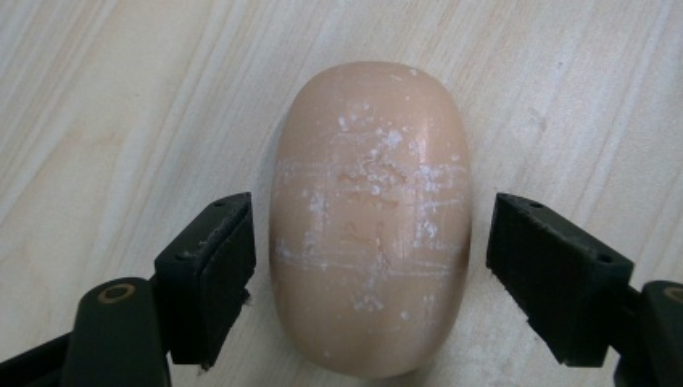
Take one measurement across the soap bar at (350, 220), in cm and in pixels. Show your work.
Real span ≈ 5.5 cm
Endpoints: (271, 220), (469, 220)
Span in pixels = 469 − 271 = 198 px
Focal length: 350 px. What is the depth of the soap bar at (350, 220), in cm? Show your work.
Depth = focal length × real span ÷ span in pixels = 350 × 5.5 ÷ 198 = 9.7 cm
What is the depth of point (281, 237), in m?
0.097
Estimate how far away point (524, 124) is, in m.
0.117
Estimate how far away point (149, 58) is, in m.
0.127
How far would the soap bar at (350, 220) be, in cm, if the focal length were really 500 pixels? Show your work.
Depth = focal length × real span ÷ span in pixels = 500 × 5.5 ÷ 198 = 13.9 cm
